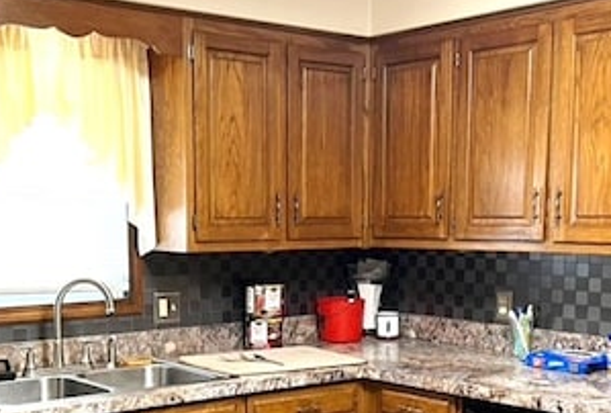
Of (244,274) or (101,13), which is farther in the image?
(244,274)

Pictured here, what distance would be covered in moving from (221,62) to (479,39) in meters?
0.99

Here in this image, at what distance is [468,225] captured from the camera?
137 inches

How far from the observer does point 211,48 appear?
3393mm

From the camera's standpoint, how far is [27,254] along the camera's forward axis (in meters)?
3.26

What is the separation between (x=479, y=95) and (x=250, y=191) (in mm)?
960

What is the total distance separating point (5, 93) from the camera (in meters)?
3.11

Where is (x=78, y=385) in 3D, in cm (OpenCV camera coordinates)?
(-82, 64, 309)

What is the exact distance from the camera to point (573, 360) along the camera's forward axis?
3.19 metres

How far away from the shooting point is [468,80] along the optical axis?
350 centimetres

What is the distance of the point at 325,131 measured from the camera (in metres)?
3.73

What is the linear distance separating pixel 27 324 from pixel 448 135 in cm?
179

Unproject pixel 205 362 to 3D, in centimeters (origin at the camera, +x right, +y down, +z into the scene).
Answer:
(-39, 61, 337)

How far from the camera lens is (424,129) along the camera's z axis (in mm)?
3670

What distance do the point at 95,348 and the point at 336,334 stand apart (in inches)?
43.7

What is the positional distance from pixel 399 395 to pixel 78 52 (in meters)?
1.75

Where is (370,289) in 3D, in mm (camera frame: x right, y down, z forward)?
(302, 387, 4081)

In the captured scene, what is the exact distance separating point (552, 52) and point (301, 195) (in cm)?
111

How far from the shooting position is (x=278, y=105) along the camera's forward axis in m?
3.58

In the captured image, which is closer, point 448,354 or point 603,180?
point 603,180
